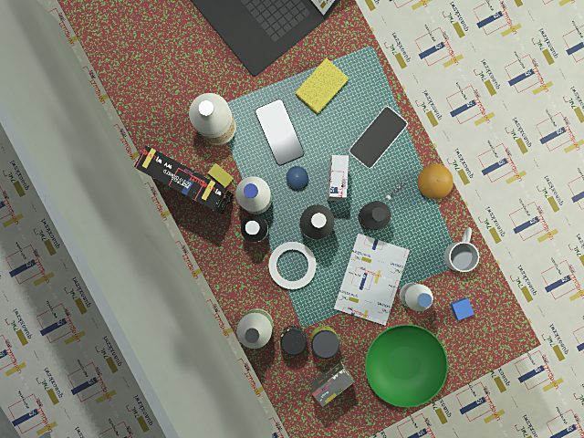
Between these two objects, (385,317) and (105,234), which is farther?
(385,317)

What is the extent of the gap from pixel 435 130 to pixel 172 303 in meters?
1.207

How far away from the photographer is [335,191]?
2138 millimetres

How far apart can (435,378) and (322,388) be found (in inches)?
12.14

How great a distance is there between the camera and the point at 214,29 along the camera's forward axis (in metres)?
2.316

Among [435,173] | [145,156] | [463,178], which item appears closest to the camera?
[145,156]

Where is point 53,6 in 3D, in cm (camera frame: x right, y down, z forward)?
(-79.9, -71.0, 324.4)

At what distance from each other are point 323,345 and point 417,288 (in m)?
0.247

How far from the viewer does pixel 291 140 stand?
231.0 centimetres

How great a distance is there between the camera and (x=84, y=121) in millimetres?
2618

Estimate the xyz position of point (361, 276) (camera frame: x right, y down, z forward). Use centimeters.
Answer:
(16.6, 13.7, 229.9)

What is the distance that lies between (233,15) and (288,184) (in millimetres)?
427

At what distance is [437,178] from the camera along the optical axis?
7.342 ft

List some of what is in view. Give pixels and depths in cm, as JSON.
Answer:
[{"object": "sponge", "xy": [321, 86], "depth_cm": 228.6}, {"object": "can", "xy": [325, 342], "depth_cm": 218.2}]

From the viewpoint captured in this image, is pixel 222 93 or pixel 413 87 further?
pixel 413 87

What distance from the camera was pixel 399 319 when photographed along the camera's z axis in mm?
2305

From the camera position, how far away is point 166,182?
203.1 centimetres

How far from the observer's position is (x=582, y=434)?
10.503 feet
